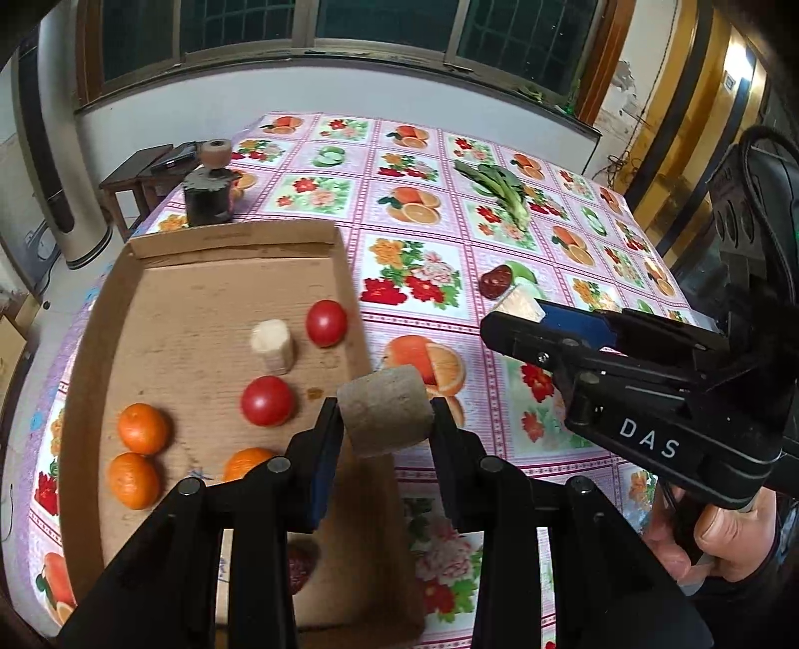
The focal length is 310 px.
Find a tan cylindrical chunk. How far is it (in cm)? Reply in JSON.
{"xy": [383, 417], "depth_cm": 9.9}
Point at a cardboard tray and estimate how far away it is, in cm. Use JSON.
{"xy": [200, 295], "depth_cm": 22.5}
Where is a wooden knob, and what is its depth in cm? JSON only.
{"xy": [215, 154], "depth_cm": 23.0}
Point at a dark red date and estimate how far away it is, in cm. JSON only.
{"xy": [302, 564], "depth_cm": 12.1}
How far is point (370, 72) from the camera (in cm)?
91.2
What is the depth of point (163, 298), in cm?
21.5
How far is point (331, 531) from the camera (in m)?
0.147
